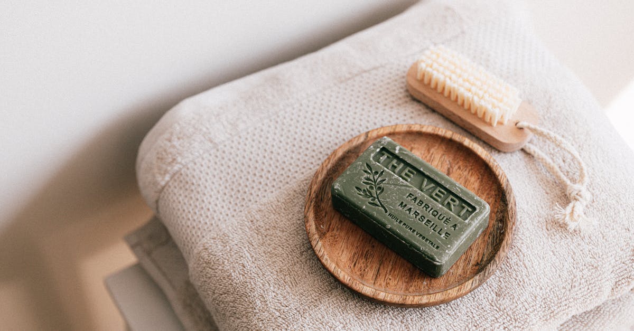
From the green soap bar at x=410, y=207 to the white bristle at x=468, y=84 it is 11.0 cm.
Edge to edge, the round wooden dish spans 12.7 cm.
The distance from the camera to the white bristle is 44.6 cm.
The estimated length of the white bristle is 7.5 cm.
Relative to the camera, the green soap bar sits at a depth of 39.0 cm.
The real-world length of the green soap bar comes to approximately 8.8 cm.
